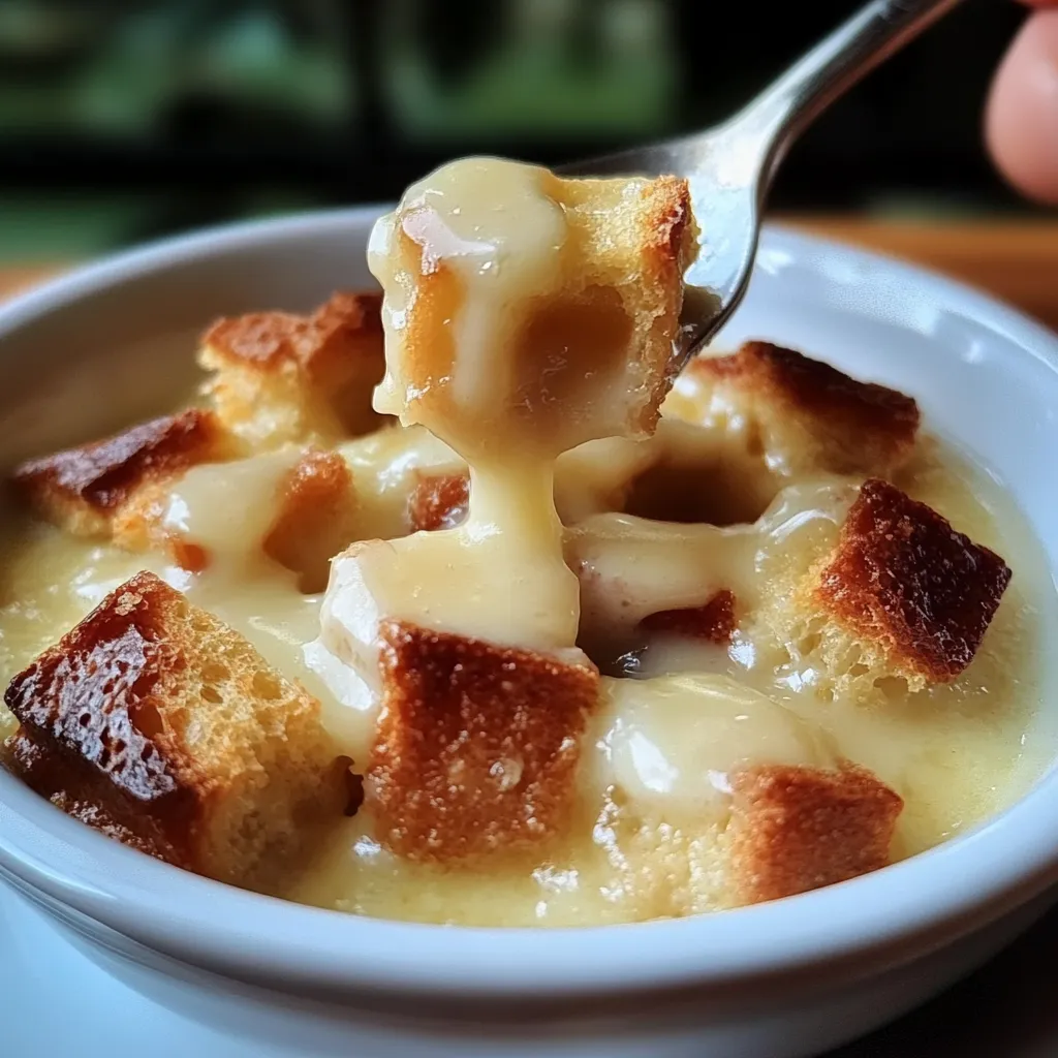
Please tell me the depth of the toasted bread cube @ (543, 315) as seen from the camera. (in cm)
22.6 centimetres

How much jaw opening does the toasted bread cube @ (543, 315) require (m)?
0.032 metres

